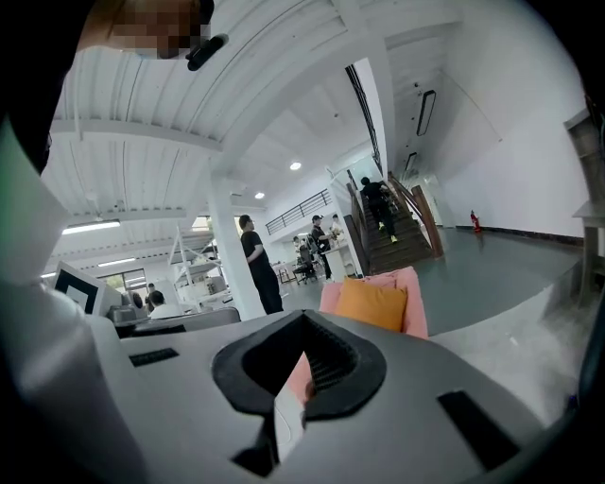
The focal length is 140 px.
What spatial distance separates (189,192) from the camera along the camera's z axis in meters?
2.168

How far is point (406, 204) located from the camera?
3.355m

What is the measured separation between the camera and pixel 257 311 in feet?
5.337

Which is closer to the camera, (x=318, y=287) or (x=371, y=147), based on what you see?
(x=318, y=287)

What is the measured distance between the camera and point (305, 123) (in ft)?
11.989

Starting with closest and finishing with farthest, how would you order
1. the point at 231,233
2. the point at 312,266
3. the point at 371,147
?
the point at 231,233 → the point at 312,266 → the point at 371,147

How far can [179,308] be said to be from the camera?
2.214 meters

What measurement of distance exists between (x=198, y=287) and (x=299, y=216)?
596.0 centimetres

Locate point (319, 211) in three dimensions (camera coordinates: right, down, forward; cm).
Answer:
(74.6, -139.9, 662.2)

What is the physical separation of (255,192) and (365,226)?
17.573 ft

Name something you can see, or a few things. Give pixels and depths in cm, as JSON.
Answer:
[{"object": "cushion", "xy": [371, 303], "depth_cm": 65.5}]

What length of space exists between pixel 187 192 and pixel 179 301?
85.17 inches

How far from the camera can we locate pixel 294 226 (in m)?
7.069

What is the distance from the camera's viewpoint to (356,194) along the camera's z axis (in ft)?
16.182

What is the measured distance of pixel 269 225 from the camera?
780.4 centimetres

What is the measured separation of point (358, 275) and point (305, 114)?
4518mm

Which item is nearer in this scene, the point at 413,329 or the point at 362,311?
the point at 413,329

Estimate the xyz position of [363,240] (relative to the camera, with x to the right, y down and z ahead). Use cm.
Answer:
(125.2, -0.6, 288.4)
